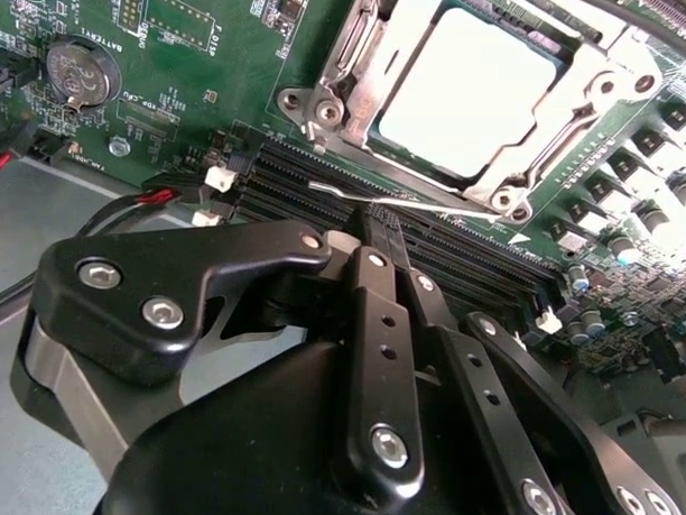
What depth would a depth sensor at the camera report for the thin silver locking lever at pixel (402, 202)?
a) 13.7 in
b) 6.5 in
b
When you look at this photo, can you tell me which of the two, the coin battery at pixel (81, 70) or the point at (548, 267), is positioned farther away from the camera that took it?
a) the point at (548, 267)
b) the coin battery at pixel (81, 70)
a
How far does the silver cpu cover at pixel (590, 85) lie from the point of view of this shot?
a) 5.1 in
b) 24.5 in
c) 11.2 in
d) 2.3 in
a
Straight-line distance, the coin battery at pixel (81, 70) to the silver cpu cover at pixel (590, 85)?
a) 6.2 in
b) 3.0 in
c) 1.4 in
a
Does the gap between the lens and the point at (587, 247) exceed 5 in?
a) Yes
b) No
a
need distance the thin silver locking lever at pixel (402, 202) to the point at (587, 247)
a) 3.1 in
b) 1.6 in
a
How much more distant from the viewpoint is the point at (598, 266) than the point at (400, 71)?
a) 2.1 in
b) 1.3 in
a
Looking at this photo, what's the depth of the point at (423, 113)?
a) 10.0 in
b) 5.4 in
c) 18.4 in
b
